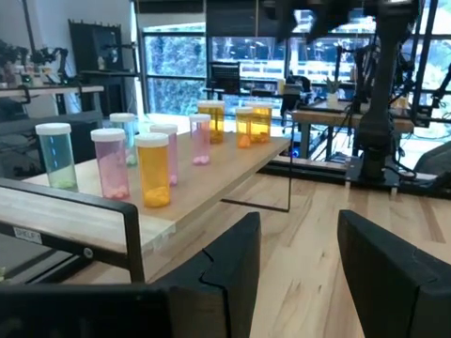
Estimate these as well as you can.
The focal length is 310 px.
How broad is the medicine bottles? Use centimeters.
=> 2.3
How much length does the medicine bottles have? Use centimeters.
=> 6.4
